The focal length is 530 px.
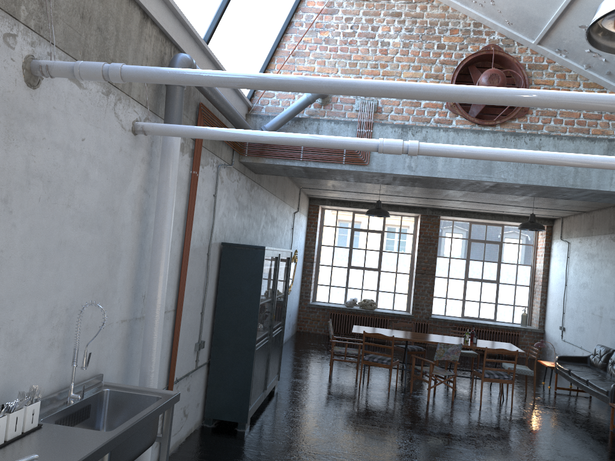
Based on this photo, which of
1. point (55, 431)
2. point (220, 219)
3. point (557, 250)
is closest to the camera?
point (55, 431)

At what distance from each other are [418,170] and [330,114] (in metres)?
1.42

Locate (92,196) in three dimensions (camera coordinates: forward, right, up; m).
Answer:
(3.62, -1.46, 0.23)

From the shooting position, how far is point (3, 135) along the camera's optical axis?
2.71 metres

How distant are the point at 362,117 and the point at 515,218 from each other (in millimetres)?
9275

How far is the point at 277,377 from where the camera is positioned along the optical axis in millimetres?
8754

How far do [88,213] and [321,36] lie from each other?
4864 millimetres

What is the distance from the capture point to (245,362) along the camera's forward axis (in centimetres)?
660

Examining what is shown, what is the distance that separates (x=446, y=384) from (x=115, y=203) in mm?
6908

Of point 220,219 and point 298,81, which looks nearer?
point 298,81

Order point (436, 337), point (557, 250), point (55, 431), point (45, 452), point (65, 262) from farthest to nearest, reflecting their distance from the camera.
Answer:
1. point (557, 250)
2. point (436, 337)
3. point (65, 262)
4. point (55, 431)
5. point (45, 452)

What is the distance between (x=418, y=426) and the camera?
7475 mm

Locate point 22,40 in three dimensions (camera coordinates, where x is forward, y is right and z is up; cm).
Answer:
(279, -149, 99)

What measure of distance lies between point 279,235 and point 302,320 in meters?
5.04

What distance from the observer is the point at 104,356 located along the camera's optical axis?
400 cm

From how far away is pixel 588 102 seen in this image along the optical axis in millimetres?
2504

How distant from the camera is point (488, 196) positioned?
1164cm

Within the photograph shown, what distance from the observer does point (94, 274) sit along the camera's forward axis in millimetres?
3743

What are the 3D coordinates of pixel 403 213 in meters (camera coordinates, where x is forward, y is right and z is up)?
(15.39, 2.79, 0.49)

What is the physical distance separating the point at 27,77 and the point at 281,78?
138 centimetres

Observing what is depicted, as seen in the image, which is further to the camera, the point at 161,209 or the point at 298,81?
the point at 161,209

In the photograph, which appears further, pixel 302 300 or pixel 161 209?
pixel 302 300

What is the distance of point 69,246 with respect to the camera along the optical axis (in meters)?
3.41
